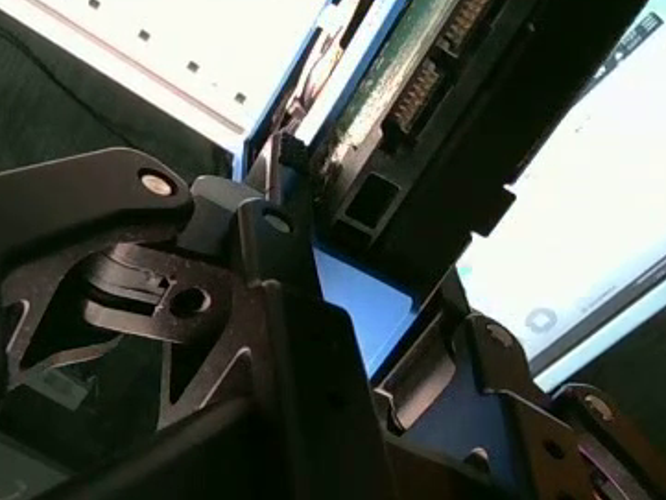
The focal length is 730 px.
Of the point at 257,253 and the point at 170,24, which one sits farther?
the point at 170,24

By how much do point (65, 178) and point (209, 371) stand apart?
0.03 meters

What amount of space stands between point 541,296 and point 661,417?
4.304 feet

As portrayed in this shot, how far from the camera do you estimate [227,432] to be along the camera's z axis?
8.1cm

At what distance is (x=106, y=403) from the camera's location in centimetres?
172.8

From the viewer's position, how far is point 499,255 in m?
0.55

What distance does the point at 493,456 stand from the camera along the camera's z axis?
10.2 centimetres

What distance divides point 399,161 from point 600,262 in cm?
45.7

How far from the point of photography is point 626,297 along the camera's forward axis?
0.56 m

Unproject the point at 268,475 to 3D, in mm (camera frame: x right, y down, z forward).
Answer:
(-7, 24, 77)

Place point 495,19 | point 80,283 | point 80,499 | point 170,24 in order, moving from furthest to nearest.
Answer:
point 170,24 → point 495,19 → point 80,283 → point 80,499

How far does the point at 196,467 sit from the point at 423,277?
0.248 feet

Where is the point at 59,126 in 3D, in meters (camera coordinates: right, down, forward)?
(-0.538, -0.243, 1.414)

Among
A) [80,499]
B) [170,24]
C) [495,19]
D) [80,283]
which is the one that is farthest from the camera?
[170,24]

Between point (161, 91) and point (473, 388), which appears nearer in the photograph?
point (473, 388)

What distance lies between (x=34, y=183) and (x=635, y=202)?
0.50 m

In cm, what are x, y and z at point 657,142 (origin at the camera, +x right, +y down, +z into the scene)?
(21.9, -7.2, 50.5)

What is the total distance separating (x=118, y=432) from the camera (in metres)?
1.77

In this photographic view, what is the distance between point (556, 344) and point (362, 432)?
0.54m

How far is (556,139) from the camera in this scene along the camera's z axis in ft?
1.66

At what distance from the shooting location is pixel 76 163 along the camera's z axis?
0.10 meters

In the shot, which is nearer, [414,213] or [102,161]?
[102,161]

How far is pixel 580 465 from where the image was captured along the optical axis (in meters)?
0.10
